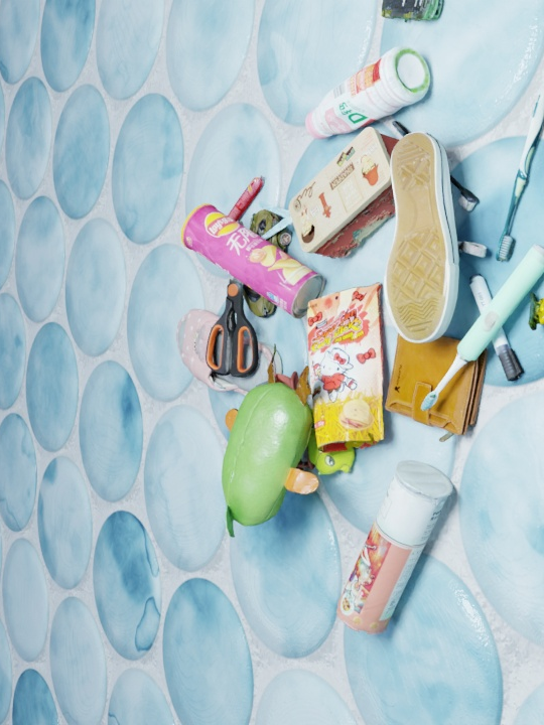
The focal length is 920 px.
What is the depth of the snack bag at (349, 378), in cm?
118.4
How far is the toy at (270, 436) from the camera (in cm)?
120.3
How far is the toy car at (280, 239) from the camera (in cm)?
134.6
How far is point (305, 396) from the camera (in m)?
1.255
